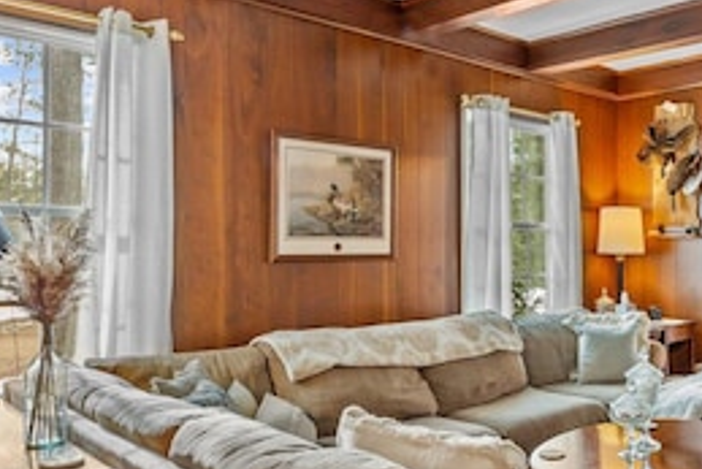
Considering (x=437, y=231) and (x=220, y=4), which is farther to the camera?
(x=437, y=231)

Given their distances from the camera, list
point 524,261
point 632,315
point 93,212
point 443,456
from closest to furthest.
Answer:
point 443,456 → point 93,212 → point 632,315 → point 524,261

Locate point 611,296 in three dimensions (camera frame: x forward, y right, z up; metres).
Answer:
(5.81, 2.09, -0.50)

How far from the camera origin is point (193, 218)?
12.6ft

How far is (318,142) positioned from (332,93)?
0.30m

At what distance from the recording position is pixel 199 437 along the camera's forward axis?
6.14 feet

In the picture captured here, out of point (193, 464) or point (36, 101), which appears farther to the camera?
point (36, 101)

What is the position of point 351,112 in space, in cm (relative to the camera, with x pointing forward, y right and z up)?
(438, 4, 68)

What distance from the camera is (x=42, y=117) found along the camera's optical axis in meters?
3.59

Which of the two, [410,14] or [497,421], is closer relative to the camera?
[497,421]

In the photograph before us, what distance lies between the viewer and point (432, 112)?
474cm

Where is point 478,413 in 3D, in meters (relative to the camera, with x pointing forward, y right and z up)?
(3.68, 0.64, -0.88)

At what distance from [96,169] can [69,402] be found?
1.20 metres

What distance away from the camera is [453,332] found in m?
4.14

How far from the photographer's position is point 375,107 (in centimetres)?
448

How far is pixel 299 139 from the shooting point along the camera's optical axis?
4158 mm

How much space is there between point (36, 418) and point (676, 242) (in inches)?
187

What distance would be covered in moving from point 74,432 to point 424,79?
3037 mm

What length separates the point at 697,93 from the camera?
17.6 ft

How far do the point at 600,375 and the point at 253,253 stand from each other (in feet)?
6.68

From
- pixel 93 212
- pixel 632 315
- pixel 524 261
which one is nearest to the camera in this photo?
pixel 93 212

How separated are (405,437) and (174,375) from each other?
1729 mm

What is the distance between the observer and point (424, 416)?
145 inches
